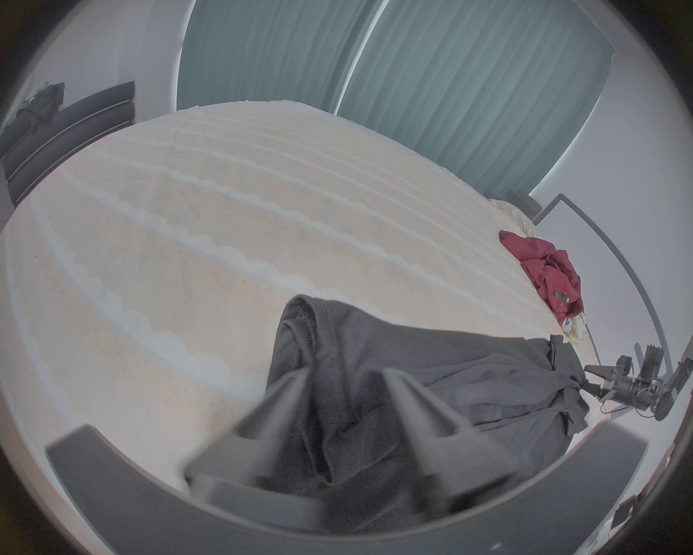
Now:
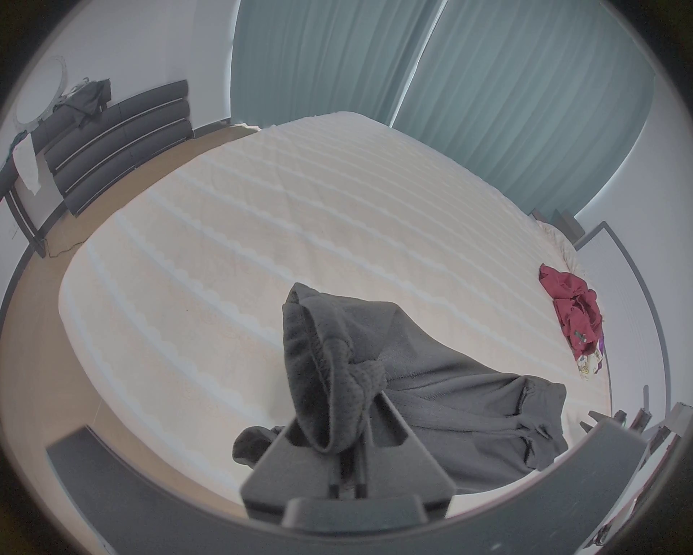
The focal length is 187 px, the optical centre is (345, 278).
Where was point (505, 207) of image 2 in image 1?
[455, 180]
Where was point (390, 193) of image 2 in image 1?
[304, 145]
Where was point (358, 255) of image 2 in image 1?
[228, 187]
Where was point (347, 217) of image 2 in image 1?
[234, 158]
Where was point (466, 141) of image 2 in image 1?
[412, 125]
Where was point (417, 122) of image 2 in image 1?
[362, 109]
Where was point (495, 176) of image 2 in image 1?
[445, 159]
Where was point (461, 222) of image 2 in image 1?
[396, 176]
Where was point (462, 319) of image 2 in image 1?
[393, 263]
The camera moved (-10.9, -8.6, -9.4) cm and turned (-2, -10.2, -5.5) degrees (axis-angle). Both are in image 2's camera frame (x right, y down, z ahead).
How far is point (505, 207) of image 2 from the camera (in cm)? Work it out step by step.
Same point in image 1: (455, 180)
Lens distortion: too large to triangulate
Estimated depth ~ 77.5 cm
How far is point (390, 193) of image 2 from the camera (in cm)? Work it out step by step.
Same point in image 1: (304, 145)
Lens distortion: too large to triangulate
Estimated depth ~ 42.7 cm
